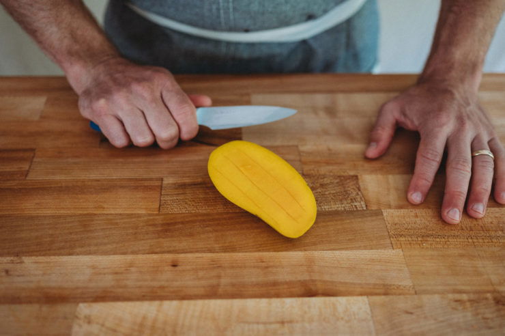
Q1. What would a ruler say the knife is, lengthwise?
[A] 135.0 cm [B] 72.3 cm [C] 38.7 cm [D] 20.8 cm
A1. D

